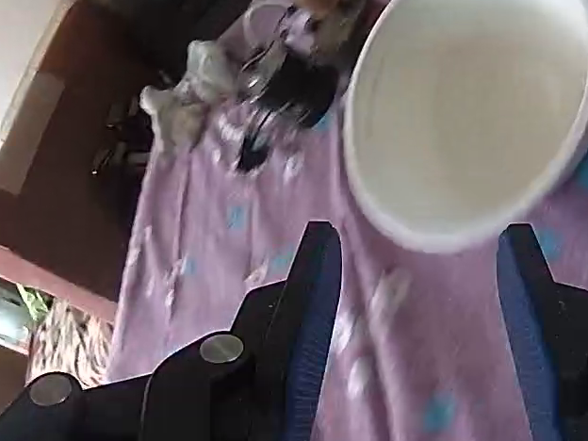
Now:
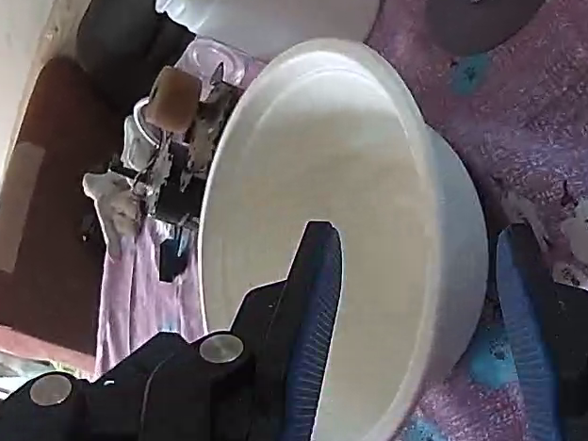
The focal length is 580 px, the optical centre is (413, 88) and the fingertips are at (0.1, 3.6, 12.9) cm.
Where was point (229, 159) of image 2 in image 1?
[393, 27]
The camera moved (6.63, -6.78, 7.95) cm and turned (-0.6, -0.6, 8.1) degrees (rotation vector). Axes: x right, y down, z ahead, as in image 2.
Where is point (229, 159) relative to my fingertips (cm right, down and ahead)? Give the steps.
Match in image 1: (393, 27)
Lens distortion: small
With the camera's turn undone = (393, 27) rotated by (0.6, 0.6, -8.1) degrees = (390, 24)
Disparity in x = 390 − 229 = 161 px
Pixels from centre = 390 − 413 = -23 px
Depth = (focal length × move right − pixels from centre × move ahead) ÷ disparity = (580 × 6.63 − (-23) × 7.95) ÷ 161 = (3845.4 − (-182.85)) ÷ 161 = 4028.25 ÷ 161 = 25.0 cm
Right of the camera ≈ -8.3 cm
Down from the camera ≈ 3.2 cm
From the fingertips = (right, down, depth) − fingertips = (-8.3, 3.2, 25.0) − (0.1, 3.6, 12.9) = (-8.4, -0.4, 12.1) cm
Between the fingers? no
